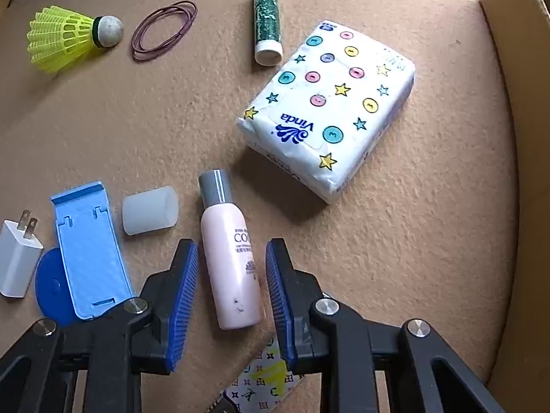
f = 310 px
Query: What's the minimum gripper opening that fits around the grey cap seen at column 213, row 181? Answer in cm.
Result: 1.4 centimetres
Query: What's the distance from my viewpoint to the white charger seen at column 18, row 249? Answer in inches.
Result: 6.7 inches
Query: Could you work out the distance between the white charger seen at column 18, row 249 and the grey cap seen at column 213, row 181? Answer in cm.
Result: 15.2 centimetres
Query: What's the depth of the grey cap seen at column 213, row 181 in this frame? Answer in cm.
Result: 14.1 centimetres
